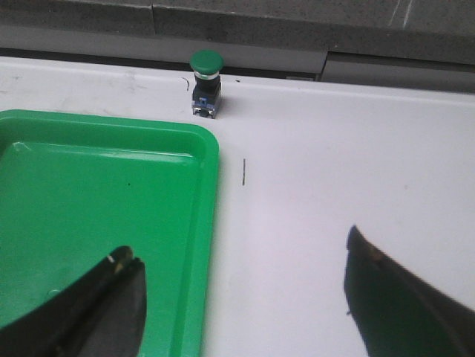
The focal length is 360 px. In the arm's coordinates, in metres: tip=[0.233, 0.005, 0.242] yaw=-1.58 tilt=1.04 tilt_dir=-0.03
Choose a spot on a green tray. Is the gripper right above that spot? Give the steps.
Green tray: at (91, 185)
Where the gripper would land: below the picture
Gap right in the picture ≈ -0.151 m
Gap up in the picture ≈ 0.185 m
Picture right, in the arm's axes = (cos(yaw), sin(yaw)) = (cos(-1.58), sin(-1.58)) = (-0.009, -1.000)
Picture up, in the arm's axes = (-sin(yaw), cos(yaw)) = (1.000, -0.009)
Move = gap right * picture right + gap up * picture up = -0.151 * (-0.009, -1.000) + 0.185 * (1.000, -0.009) = (0.186, 0.149) m
Target = tip + move = (0.233, 0.005) + (0.186, 0.149) = (0.419, 0.154) m
Distance to move = sqrt(0.186^2 + 0.149^2) = 0.238 m
Lined up (within 0.02 m)? 0.238 >= 0.02, so no
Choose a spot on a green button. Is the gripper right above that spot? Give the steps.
Green button: at (206, 62)
Where the gripper would land: below the picture
Gap right in the picture ≈ -0.032 m
Gap up in the picture ≈ 0.306 m
Picture right, in the arm's axes = (cos(yaw), sin(yaw)) = (cos(-1.58), sin(-1.58)) = (-0.009, -1.000)
Picture up, in the arm's axes = (-sin(yaw), cos(yaw)) = (1.000, -0.009)
Move = gap right * picture right + gap up * picture up = -0.032 * (-0.009, -1.000) + 0.306 * (1.000, -0.009) = (0.306, 0.029) m
Target = tip + move = (0.233, 0.005) + (0.306, 0.029) = (0.539, 0.034) m
Distance to move = sqrt(0.306^2 + 0.029^2) = 0.307 m
Lined up (within 0.02 m)? 0.307 >= 0.02, so no
